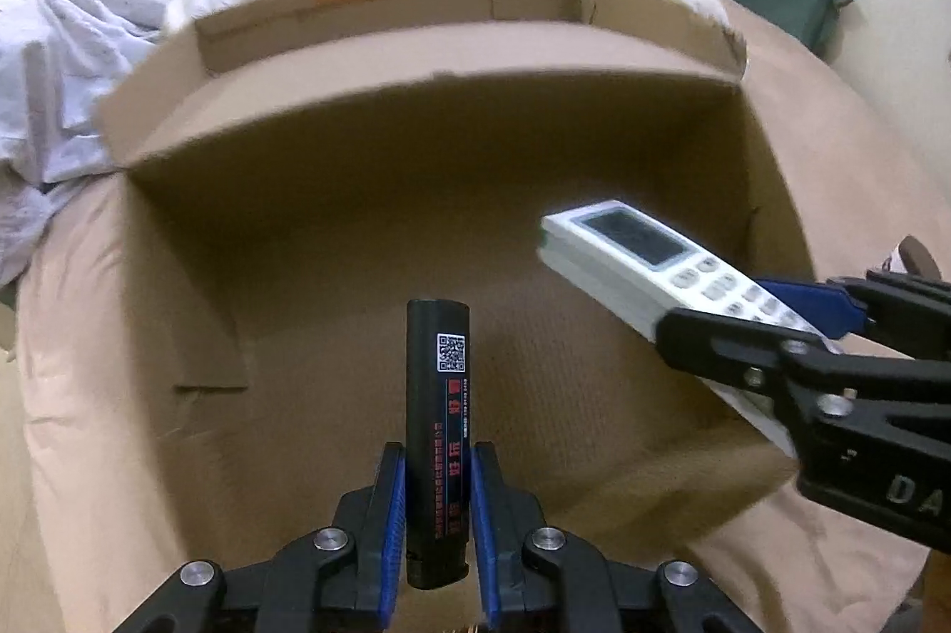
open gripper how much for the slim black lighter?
About 1.7 centimetres.
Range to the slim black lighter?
About 10.8 centimetres.
